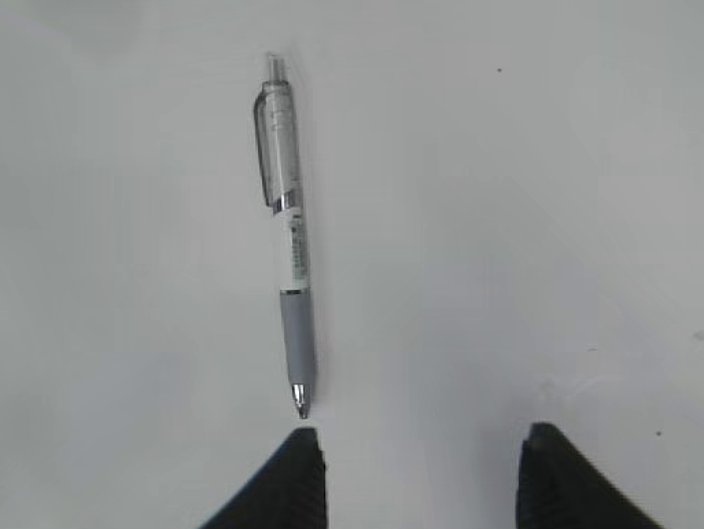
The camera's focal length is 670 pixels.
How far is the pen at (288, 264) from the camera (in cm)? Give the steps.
True size ≈ 15.0 cm
Edge pixels: (268, 55), (304, 418)
Size in pixels = sqrt((304 - 268)^2 + (418 - 55)^2) = 365 px
Depth = focal length * true size / size in pixels = 670 * 15.0 / 365 = 27.5 cm
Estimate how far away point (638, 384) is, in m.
0.278
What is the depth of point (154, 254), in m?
0.292
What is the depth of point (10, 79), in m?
0.287
